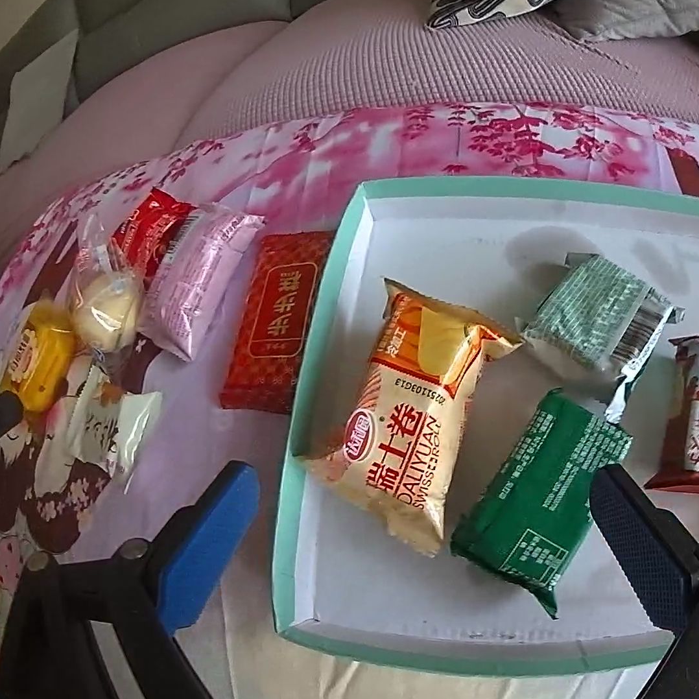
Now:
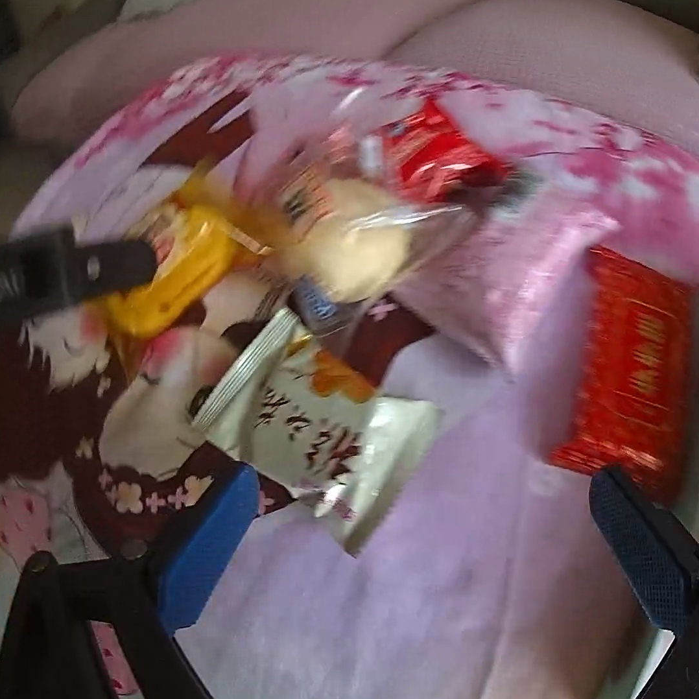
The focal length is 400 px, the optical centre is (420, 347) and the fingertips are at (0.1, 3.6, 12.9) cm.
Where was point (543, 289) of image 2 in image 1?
[198, 293]
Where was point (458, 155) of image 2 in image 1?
[158, 225]
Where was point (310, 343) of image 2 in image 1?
[104, 380]
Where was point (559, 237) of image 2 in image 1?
[203, 253]
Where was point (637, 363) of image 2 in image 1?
[275, 313]
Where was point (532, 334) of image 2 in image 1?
[212, 324]
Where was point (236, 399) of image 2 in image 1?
[78, 426]
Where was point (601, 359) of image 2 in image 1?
[245, 322]
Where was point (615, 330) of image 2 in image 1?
[257, 297]
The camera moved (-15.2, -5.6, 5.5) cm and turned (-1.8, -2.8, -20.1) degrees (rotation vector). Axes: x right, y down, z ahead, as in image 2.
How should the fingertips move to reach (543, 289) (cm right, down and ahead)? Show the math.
Same point in image 1: (198, 293)
Lens distortion: too large to triangulate
Estimated depth ≈ 15.6 cm
Right of the camera ≈ 5.0 cm
Down from the camera ≈ -2.4 cm
Offset = (right, down, depth) - fingertips = (5.0, -2.4, 15.6) - (0.1, 3.6, 12.9) = (4.9, -6.0, 2.7) cm
Is that point where the fingertips would close? no
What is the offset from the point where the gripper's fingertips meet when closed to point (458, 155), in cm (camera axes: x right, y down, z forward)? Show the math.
Same point in image 1: (158, 225)
Lens distortion: too large to triangulate
Estimated depth ≈ 18.0 cm
Right of the camera ≈ 1.9 cm
Down from the camera ≈ -9.5 cm
Offset = (right, down, depth) - fingertips = (1.9, -9.5, 18.0) - (0.1, 3.6, 12.9) = (1.8, -13.1, 5.1) cm
Is that point where the fingertips would close? no
